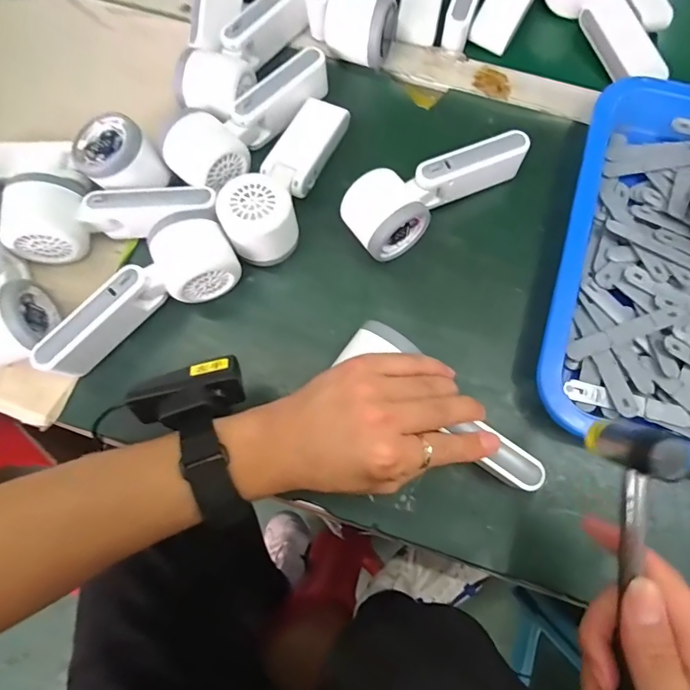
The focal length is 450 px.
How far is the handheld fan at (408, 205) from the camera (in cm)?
38.1
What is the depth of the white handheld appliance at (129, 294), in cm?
35.8
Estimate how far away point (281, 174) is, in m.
0.360
